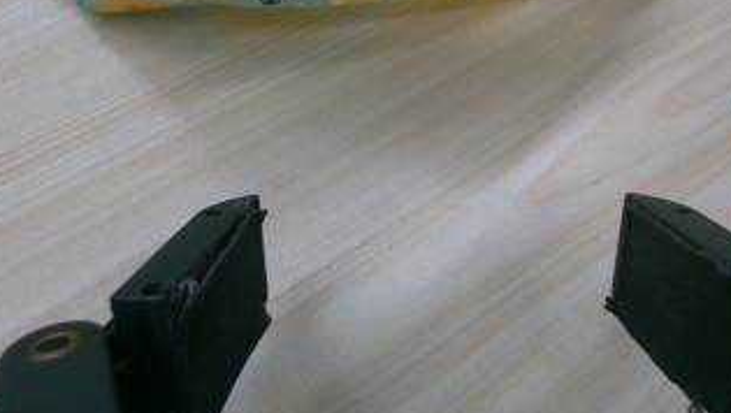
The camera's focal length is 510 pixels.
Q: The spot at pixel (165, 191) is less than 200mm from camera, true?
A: yes
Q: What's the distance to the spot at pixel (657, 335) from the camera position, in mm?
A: 82
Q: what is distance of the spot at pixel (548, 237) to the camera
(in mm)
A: 128
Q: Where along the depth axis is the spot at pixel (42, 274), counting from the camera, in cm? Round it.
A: 13
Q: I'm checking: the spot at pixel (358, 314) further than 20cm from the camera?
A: no
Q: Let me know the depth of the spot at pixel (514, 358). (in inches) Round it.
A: 5
